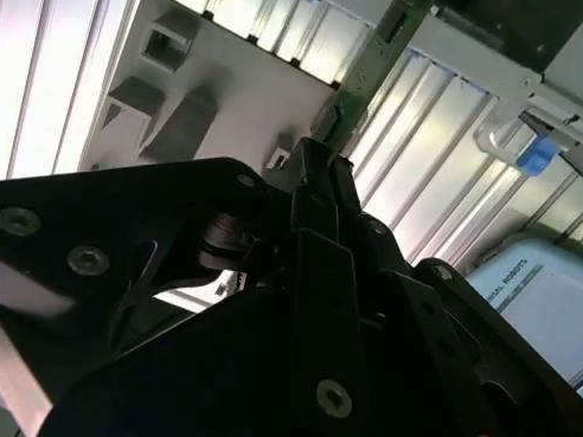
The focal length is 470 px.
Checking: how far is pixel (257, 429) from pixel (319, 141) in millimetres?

Just about 113 mm.

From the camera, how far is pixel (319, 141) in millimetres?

About 161 mm.

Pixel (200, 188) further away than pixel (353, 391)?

Yep.

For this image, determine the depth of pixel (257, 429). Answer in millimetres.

About 64 mm from the camera.

